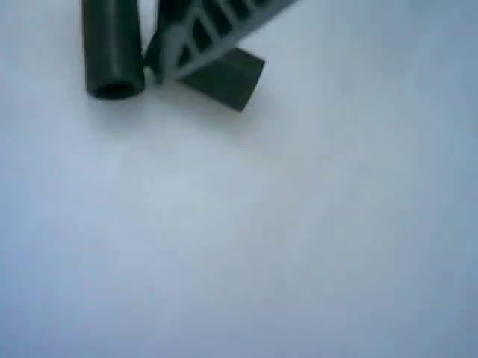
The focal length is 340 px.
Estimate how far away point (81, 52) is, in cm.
24.3
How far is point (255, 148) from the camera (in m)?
0.258
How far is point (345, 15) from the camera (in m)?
0.249
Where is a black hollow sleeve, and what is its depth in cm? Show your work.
Pixel: (110, 22)
Edge pixels: (84, 50), (140, 47)
Size in the image = sqrt((140 - 84)^2 + (50 - 47)^2) = 56 px
Actual size: about 3.2 cm
Distance from the camera = focal length * actual size / size in the image = 340 * 3.2 / 56 = 19.4 cm
